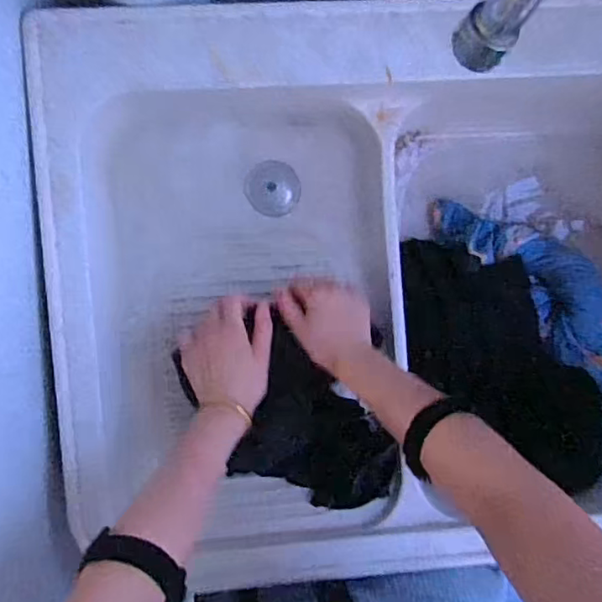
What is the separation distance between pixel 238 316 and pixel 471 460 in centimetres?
27.0

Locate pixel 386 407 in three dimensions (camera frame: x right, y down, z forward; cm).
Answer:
(7.9, 9.7, 52.1)

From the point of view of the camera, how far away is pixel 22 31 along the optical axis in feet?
1.907

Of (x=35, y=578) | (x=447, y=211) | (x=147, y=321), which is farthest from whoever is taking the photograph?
(x=447, y=211)

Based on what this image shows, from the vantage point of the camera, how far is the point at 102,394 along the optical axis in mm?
609

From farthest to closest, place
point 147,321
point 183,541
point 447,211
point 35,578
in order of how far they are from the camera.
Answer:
point 447,211 > point 147,321 > point 35,578 > point 183,541

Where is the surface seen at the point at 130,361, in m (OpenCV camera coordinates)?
(-0.186, 0.067, 0.652)

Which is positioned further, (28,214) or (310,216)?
(310,216)

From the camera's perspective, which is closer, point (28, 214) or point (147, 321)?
point (28, 214)

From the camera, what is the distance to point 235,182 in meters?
0.703

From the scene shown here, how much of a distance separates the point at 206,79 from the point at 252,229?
0.601 ft

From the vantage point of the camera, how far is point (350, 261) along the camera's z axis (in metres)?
0.700

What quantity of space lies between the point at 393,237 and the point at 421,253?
0.127 metres

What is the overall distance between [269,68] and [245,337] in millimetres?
276

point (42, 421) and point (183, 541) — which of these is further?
point (42, 421)

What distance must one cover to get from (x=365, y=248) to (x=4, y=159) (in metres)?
0.385

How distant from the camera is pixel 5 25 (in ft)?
1.840

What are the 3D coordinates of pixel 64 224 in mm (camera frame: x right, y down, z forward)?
(-233, -76, 591)

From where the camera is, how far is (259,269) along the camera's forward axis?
71.2 cm

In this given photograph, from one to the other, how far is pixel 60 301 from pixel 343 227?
323 millimetres

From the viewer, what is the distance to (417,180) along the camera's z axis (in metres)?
0.776

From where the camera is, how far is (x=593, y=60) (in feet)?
1.935

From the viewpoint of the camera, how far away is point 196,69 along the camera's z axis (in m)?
0.598
